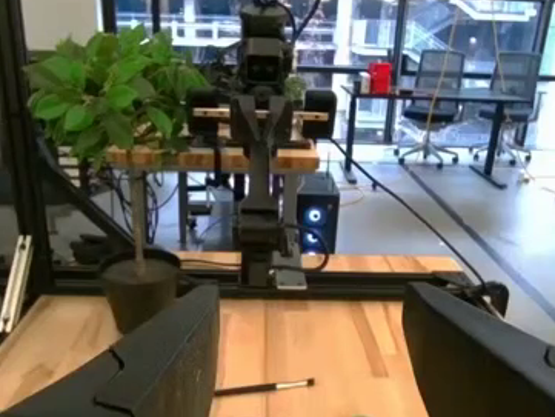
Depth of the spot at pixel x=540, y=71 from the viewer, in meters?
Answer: 4.30
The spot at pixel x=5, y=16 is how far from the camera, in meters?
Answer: 0.67
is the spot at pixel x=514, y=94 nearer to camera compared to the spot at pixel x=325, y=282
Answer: No.
